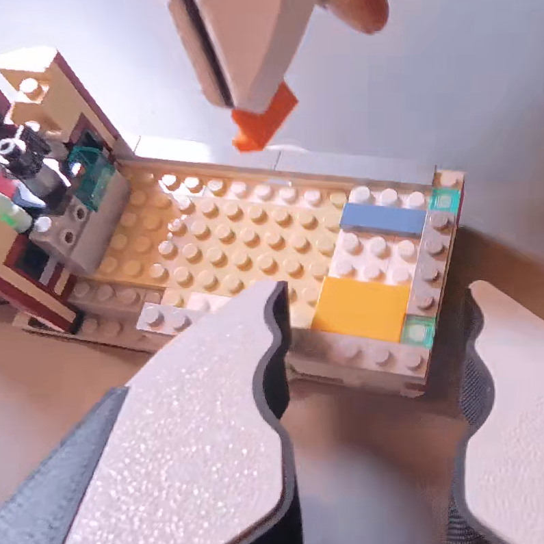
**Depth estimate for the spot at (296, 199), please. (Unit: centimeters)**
17 centimeters

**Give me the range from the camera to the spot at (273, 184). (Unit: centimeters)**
18 centimeters

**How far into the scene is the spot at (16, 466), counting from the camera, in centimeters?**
18 centimeters

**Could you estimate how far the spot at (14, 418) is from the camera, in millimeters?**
188 millimeters

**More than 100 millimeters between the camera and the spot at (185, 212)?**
yes

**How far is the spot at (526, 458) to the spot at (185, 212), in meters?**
0.13 meters

